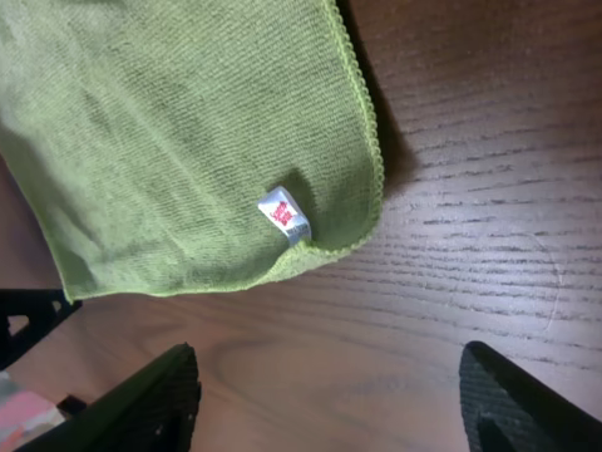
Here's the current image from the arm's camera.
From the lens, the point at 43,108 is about 254 millimeters away.
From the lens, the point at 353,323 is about 188 millimeters away.
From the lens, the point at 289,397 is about 255 millimeters away.
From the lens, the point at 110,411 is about 65 millimeters away.
